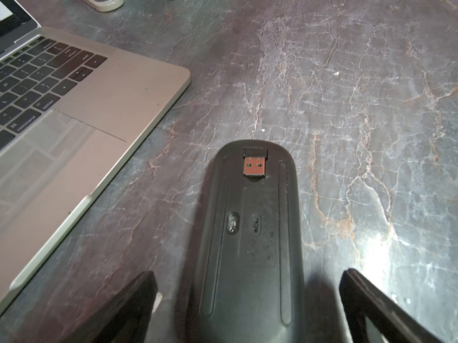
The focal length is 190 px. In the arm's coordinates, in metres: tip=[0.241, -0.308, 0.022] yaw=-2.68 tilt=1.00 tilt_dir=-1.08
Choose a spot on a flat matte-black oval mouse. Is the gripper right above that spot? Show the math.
Flat matte-black oval mouse: pixel (249, 237)
Going straight down, the gripper lands at: (248, 278)
Offset right in the picture ~ 0.001 m
Offset up in the picture ~ 0.016 m
Picture right, in the arm's axes = (cos(yaw), sin(yaw)) = (cos(-2.68), sin(-2.68)) = (-0.895, -0.445)
Picture up, in the arm's axes = (-sin(yaw), cos(yaw)) = (0.445, -0.895)
Move = offset right * picture right + offset up * picture up = 0.001 * (-0.895, -0.445) + 0.016 * (0.445, -0.895) = (0.006, -0.015) m
Goal = tip + move = (0.241, -0.308) + (0.006, -0.015) = (0.247, -0.323) m
Distance to move = sqrt(0.006**2 + (-0.015)**2) = 0.016 m
Lined up (within 0.02 m)? 0.016 < 0.02, so yes
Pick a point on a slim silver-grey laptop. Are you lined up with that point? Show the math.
Slim silver-grey laptop: pixel (64, 142)
Going straight down, the gripper lands at: (248, 278)
Offset right in the picture ~ -0.141 m
Offset up in the picture ~ 0.087 m
Picture right, in the arm's axes = (cos(yaw), sin(yaw)) = (cos(-2.68), sin(-2.68)) = (-0.895, -0.445)
Picture up, in the arm's axes = (-sin(yaw), cos(yaw)) = (0.445, -0.895)
Move = offset right * picture right + offset up * picture up = -0.141 * (-0.895, -0.445) + 0.087 * (0.445, -0.895) = (0.165, -0.015) m
Goal = tip + move = (0.241, -0.308) + (0.165, -0.015) = (0.406, -0.323) m
Distance to move = sqrt(0.165**2 + (-0.015)**2) = 0.166 m
Lined up (within 0.02 m)? 0.166 >= 0.02, so no
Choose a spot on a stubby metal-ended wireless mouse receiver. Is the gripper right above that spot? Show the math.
Stubby metal-ended wireless mouse receiver: pixel (254, 166)
Going straight down, the gripper lands at: (248, 278)
Offset right in the picture ~ 0.004 m
Offset up in the picture ~ 0.054 m
Picture right, in the arm's axes = (cos(yaw), sin(yaw)) = (cos(-2.68), sin(-2.68)) = (-0.895, -0.445)
Picture up, in the arm's axes = (-sin(yaw), cos(yaw)) = (0.445, -0.895)
Move = offset right * picture right + offset up * picture up = 0.004 * (-0.895, -0.445) + 0.054 * (0.445, -0.895) = (0.020, -0.050) m
Goal = tip + move = (0.241, -0.308) + (0.020, -0.050) = (0.261, -0.358) m
Distance to move = sqrt(0.020**2 + (-0.050)**2) = 0.054 m
Lined up (within 0.02 m)? 0.054 >= 0.02, so no
